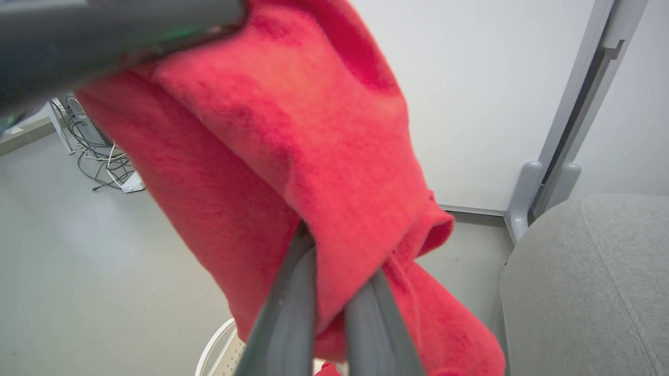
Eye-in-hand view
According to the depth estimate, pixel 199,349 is 0.551 meters from the camera.
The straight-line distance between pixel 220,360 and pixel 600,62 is 0.867 meters.
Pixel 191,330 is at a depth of 0.590 meters.
